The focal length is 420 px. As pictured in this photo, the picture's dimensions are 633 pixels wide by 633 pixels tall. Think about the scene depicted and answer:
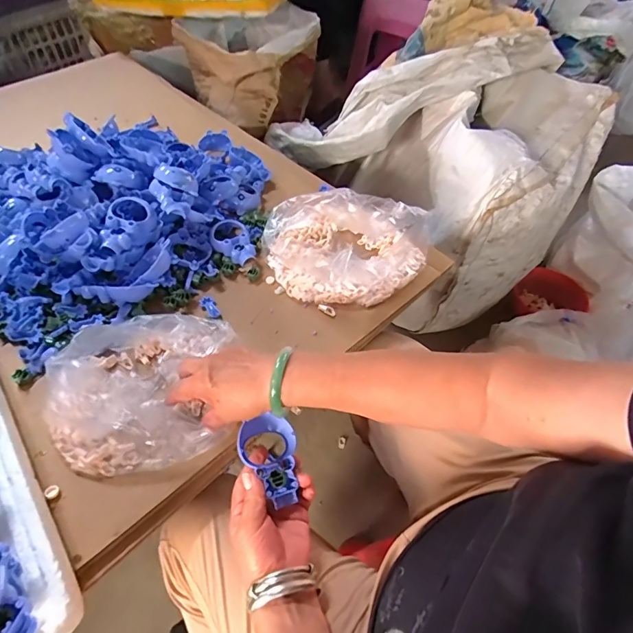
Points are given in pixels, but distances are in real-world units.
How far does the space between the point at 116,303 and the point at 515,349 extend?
30.65 inches

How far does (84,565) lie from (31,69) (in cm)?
159.0

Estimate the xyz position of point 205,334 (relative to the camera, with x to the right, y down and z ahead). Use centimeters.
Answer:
(-13.9, 2.2, 52.1)

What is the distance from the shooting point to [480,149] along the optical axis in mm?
700

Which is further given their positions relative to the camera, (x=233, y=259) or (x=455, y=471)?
(x=233, y=259)

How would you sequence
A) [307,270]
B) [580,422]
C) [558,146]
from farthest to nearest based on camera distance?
[558,146], [307,270], [580,422]

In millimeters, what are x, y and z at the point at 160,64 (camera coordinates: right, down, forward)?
(-434, -704, 1160)

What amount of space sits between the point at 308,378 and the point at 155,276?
274mm

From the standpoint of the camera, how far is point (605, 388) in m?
0.273

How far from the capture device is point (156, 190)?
573 millimetres

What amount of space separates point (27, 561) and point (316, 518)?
0.569 m

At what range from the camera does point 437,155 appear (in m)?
0.772

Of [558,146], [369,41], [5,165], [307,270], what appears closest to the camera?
[307,270]

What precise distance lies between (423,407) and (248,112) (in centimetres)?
81.4

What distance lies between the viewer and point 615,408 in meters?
0.257

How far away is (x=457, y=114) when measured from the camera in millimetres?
748

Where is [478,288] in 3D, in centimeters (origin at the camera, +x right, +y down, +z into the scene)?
(34.6, -5.9, 88.6)

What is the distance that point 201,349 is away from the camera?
0.503 meters

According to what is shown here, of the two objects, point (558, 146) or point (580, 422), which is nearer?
point (580, 422)

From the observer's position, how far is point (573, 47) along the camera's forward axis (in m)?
1.238

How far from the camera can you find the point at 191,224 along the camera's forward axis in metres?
0.615

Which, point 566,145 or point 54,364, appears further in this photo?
point 566,145

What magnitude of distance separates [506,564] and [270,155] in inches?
28.54
